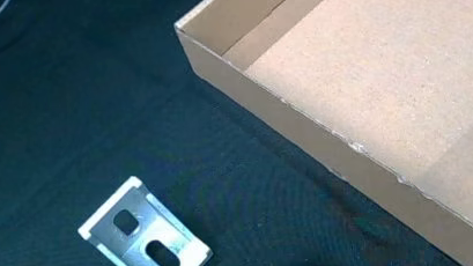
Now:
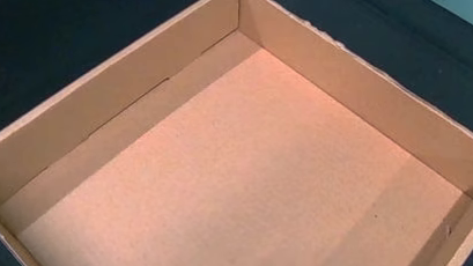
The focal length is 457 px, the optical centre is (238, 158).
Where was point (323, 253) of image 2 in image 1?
out of view
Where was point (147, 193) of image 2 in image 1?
[333, 45]
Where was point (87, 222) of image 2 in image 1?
[284, 71]
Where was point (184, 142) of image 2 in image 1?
[358, 4]
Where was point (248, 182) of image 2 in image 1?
[425, 26]
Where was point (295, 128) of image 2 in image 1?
out of view
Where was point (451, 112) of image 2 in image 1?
out of view
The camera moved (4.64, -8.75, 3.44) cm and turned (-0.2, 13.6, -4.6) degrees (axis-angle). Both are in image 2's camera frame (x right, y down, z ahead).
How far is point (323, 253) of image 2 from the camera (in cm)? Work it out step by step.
Same point in image 1: out of view, so can't triangulate
Estimated depth: about 23.9 cm
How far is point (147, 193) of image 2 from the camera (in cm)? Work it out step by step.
Same point in image 1: (333, 45)
Lens distortion: small
Corrected for the turn = (333, 45) rotated by (0.2, -13.6, 4.6) degrees = (232, 49)
Disparity in y = 49 - 193 = -144 px
Pixels from centre = 49 - 158 = -109 px
Depth = (focal length * move down - pixels from centre * move ahead) / disparity = (457 * (-8.75) - (-109) * 3.44) / (-144) = (-3998.75 - (-374.96)) / (-144) = -3623.79 / (-144) = 25.2 cm
